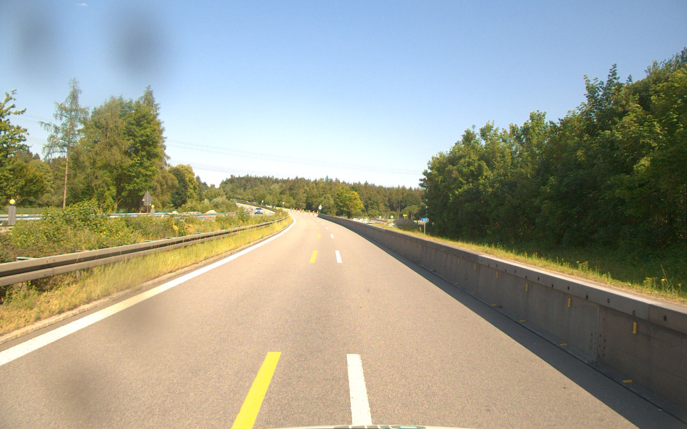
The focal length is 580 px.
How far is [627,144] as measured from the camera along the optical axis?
2181 cm

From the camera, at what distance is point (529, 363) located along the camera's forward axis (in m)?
6.02

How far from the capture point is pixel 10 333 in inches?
272

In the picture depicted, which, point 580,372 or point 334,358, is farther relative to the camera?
point 334,358

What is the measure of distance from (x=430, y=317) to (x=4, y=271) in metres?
5.89

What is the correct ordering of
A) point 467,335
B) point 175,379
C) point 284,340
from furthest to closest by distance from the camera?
point 467,335, point 284,340, point 175,379

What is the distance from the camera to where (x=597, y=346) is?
20.2ft

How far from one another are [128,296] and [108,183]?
47639 millimetres

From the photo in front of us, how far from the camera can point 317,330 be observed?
7.63 metres

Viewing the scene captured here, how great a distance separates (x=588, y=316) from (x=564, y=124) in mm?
29130

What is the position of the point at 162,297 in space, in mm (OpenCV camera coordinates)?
(-3327, 1476, 10298)

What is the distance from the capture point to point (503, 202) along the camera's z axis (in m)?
39.7

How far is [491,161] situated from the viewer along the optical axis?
4691 centimetres

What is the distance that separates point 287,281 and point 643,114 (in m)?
19.3

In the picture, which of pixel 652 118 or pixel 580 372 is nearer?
pixel 580 372

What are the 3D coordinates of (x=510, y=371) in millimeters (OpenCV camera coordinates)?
(1589, 1512, 5701)

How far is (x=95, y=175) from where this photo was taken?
174 ft

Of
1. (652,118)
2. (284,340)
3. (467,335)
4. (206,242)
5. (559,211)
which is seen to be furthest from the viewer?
(559,211)

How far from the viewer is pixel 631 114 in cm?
2195

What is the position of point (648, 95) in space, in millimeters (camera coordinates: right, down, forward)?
(12890, -4727, 24839)

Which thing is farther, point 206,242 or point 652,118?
point 652,118

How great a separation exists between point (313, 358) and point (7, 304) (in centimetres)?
476

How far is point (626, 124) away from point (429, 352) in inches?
750
